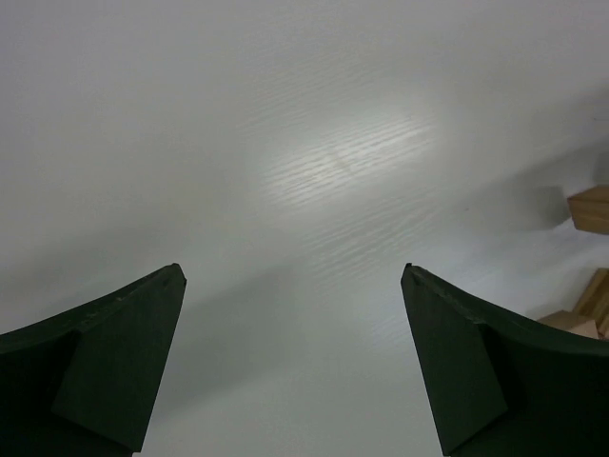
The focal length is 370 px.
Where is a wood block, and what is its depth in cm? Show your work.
Pixel: (588, 207)
Edges: (588, 189), (588, 230)
Apparent span = 230 - 189 = 41 px
Real span ≈ 3.4 cm
Distance from the camera = focal length * real span / apparent span = 370 * 3.4 / 41 = 30.7 cm
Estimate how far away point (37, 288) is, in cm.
23.6
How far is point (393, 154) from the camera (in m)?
0.286
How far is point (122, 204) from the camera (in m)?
0.246
